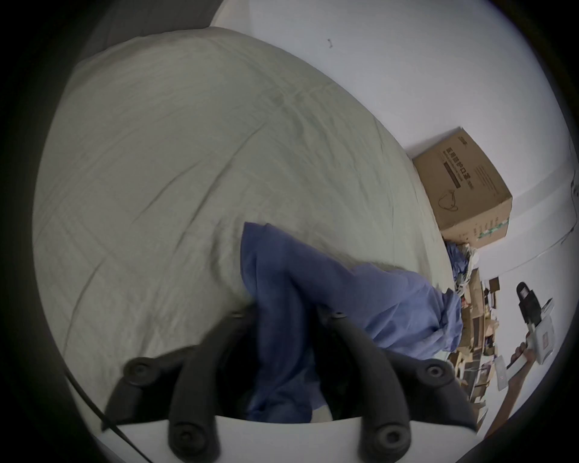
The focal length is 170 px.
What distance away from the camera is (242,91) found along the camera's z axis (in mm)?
179

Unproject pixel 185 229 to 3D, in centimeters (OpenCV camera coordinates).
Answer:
(-6.6, -0.2, 9.5)

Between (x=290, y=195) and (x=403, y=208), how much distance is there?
1.070 ft

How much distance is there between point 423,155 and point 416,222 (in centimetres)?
94.1

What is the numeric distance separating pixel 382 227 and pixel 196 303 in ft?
0.824

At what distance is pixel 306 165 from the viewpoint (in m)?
0.185

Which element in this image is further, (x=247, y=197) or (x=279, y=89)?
(x=279, y=89)

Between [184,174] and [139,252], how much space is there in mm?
64

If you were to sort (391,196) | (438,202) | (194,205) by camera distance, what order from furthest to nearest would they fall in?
(438,202) → (391,196) → (194,205)

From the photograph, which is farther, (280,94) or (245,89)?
(280,94)

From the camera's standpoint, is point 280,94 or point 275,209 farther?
point 280,94

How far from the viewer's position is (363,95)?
690 millimetres

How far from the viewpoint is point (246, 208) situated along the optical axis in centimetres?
12.5

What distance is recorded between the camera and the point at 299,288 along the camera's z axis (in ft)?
0.385

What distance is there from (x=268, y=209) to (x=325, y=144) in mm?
167

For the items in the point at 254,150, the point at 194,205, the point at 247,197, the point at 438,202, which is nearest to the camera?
the point at 194,205

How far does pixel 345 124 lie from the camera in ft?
1.102

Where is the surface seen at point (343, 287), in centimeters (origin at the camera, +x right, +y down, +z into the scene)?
(4.2, 4.4, 12.6)

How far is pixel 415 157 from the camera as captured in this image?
3.099ft

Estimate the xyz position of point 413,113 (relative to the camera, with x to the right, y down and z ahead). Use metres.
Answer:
(0.745, -0.718, 0.681)

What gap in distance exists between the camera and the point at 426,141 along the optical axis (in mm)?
812

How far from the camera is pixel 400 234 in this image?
0.273m

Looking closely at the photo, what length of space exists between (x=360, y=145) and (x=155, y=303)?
0.415 m
